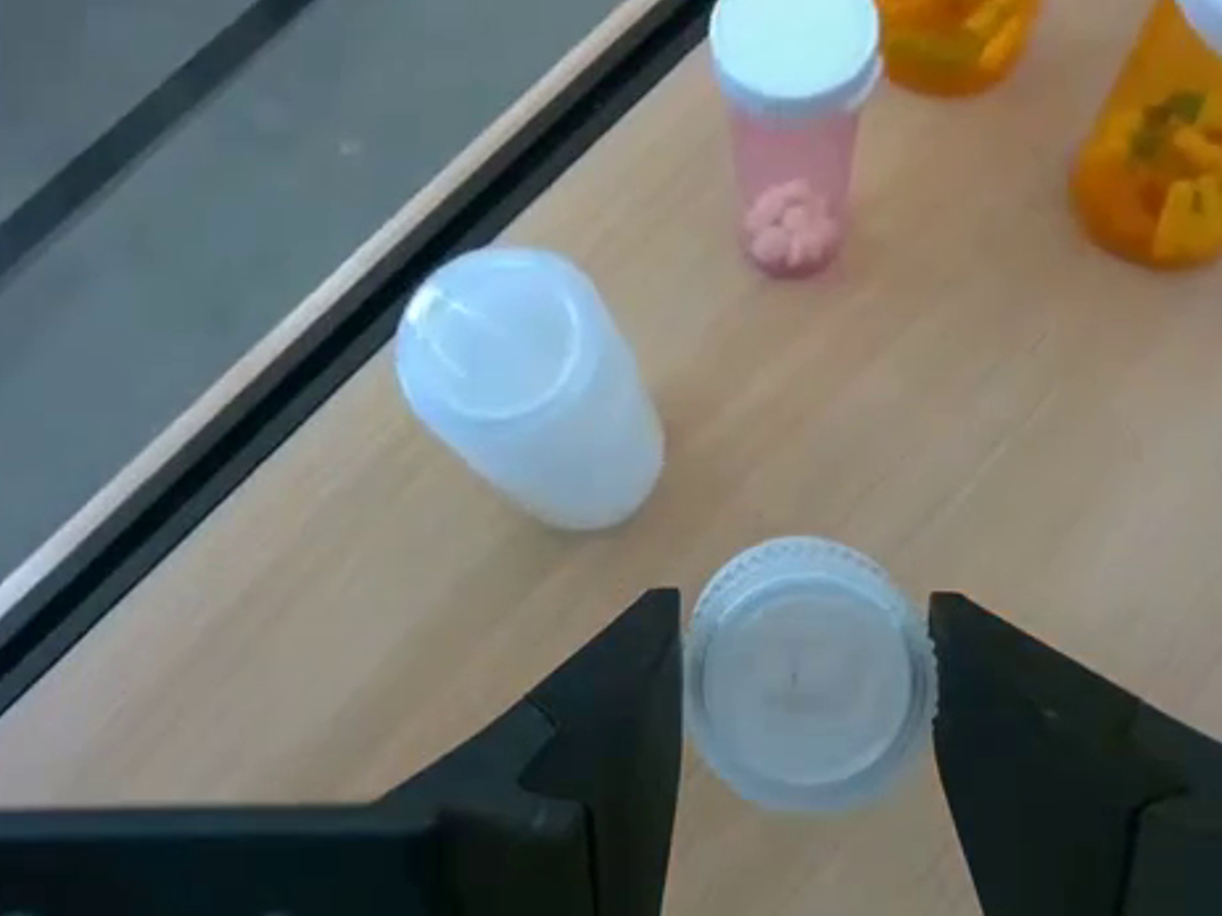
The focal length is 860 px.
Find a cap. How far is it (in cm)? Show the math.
Location: (811, 669)
Edges: (811, 539), (811, 809)
Size in pixels = 809 - 539 = 270 px
Actual size ~ 3.1 cm
Depth = focal length * actual size / size in pixels = 860 * 3.1 / 270 = 9.9 cm
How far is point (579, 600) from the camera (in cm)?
16.8
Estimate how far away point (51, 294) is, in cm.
121.9
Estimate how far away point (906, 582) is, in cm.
16.7
